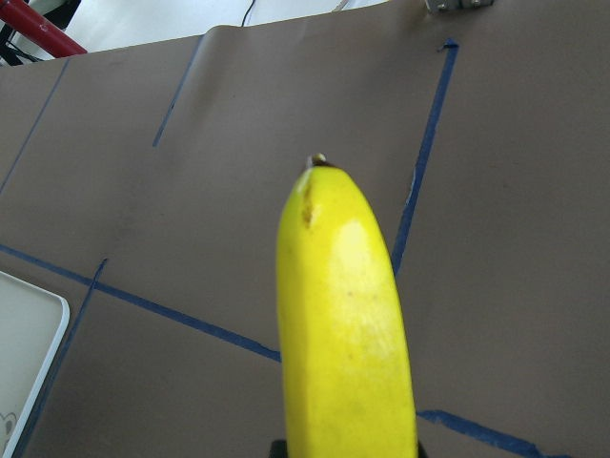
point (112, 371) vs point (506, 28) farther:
point (112, 371)
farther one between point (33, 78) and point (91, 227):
point (33, 78)
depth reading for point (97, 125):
734 millimetres
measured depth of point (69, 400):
521 millimetres
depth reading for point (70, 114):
800 millimetres
